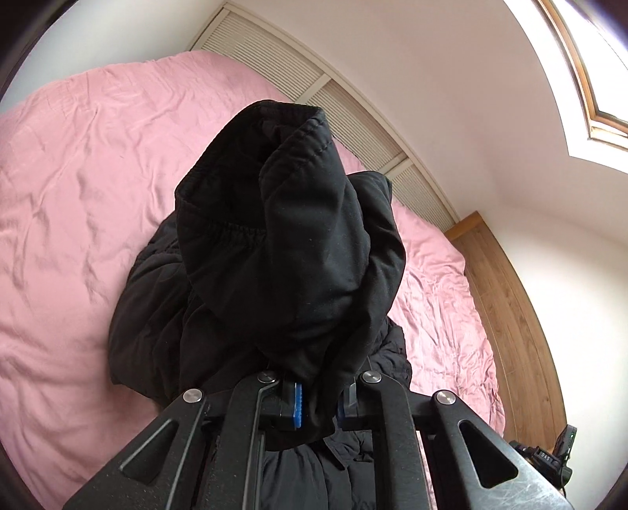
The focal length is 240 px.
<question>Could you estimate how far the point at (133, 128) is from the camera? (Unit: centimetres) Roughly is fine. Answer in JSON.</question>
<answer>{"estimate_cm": 27}</answer>
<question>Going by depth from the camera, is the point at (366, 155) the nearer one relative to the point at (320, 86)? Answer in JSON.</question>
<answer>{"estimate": false}</answer>
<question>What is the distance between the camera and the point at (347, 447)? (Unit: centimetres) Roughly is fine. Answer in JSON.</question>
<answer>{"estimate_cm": 26}</answer>
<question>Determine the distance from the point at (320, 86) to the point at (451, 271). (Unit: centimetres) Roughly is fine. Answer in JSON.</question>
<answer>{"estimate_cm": 125}</answer>
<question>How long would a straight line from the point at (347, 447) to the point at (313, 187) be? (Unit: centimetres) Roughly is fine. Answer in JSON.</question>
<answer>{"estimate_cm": 34}</answer>
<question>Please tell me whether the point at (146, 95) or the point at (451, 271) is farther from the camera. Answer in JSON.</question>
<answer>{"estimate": "point at (451, 271)"}</answer>
